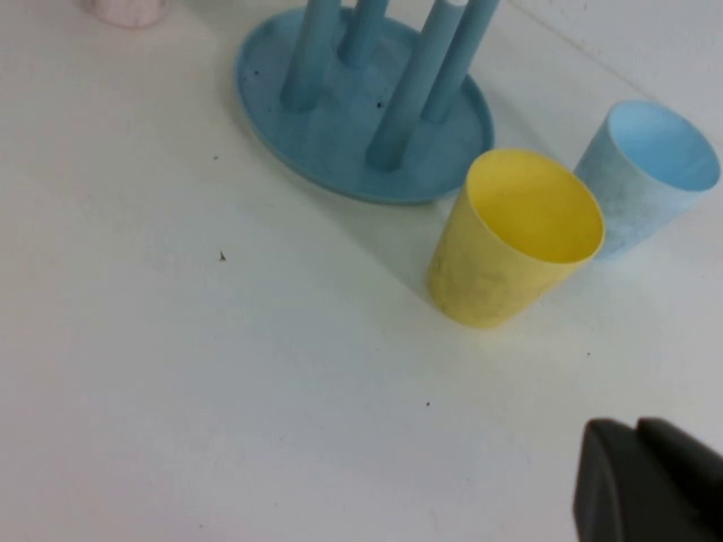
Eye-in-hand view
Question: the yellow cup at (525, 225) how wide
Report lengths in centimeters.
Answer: 6.8 cm

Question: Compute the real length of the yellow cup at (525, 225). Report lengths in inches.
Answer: 3.9 in

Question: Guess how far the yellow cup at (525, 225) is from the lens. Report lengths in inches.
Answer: 15.8 in

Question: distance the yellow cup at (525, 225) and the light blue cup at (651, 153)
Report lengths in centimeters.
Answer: 11.9 cm

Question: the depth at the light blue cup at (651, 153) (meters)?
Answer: 0.453 m

